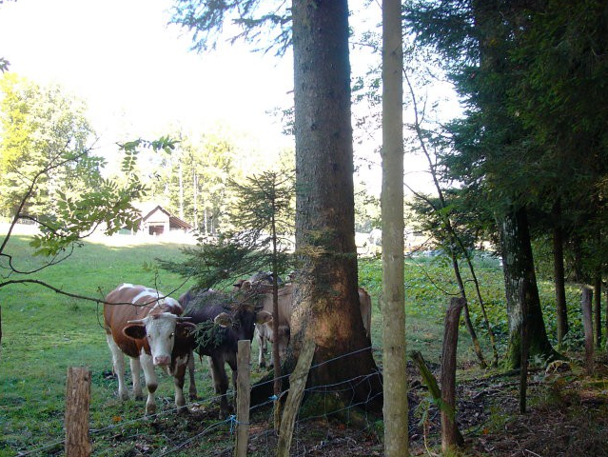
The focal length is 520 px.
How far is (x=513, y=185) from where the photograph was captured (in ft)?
19.3

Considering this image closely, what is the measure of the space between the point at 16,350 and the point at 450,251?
32.9 feet

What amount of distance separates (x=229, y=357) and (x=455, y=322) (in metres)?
4.08

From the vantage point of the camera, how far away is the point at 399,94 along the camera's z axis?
366 centimetres

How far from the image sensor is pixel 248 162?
53189 millimetres

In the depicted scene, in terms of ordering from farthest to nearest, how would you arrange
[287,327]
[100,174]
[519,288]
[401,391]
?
[287,327]
[519,288]
[100,174]
[401,391]

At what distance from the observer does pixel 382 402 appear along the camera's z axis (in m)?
6.24

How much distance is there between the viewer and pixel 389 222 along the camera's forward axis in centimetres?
364

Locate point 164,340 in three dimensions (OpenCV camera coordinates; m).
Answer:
(-1.96, 1.56, 7.35)

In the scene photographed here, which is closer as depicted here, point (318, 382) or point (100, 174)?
point (100, 174)

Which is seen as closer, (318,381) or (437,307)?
(318,381)

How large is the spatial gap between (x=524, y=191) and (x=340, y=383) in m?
3.08

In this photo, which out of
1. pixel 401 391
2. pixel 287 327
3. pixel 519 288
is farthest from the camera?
pixel 287 327

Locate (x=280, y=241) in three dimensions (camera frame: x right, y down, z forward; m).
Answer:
(-0.25, 0.13, 5.41)

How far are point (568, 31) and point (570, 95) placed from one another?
1.73 feet

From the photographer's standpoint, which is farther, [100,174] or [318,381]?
[318,381]

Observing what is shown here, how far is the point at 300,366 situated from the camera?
429cm

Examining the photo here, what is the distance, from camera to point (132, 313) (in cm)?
870

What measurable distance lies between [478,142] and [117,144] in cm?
610

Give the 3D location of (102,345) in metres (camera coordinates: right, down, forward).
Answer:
(-5.04, 2.91, 13.11)

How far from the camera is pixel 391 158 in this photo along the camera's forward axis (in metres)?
3.62

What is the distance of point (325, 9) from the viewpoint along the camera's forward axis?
6.31 meters

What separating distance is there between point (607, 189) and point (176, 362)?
6238mm
